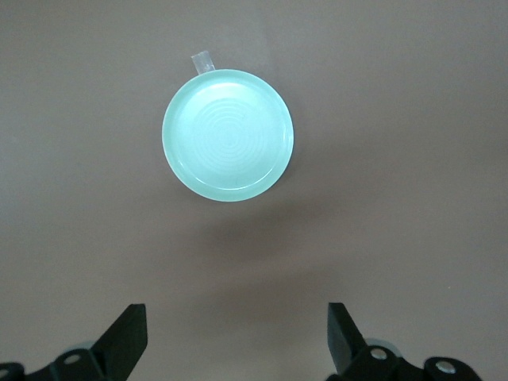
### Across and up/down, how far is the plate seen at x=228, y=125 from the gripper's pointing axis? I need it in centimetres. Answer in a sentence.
The gripper should go 3.0 cm left and 13.5 cm up.

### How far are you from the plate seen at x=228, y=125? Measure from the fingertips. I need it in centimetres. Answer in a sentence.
I'd put it at 31.5 cm.

